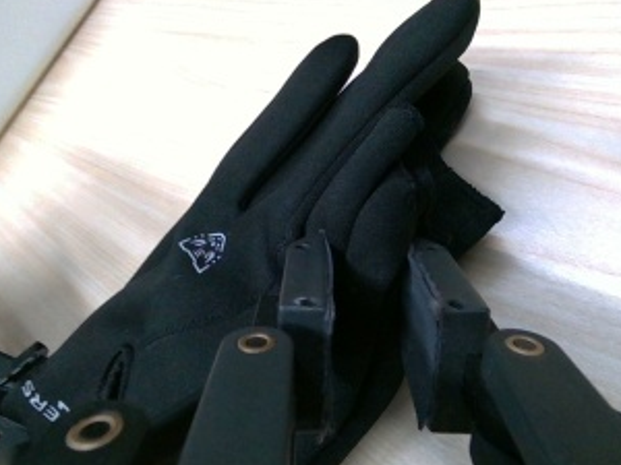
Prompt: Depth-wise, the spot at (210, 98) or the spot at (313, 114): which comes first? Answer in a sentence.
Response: The closer one is the spot at (313, 114).

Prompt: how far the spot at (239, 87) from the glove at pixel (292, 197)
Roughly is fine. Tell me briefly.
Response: 13 cm

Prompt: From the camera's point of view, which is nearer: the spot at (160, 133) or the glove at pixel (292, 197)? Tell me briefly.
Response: The glove at pixel (292, 197), by the look of it.

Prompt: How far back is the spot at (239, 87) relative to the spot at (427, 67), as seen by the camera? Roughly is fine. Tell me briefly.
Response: 12 cm farther.

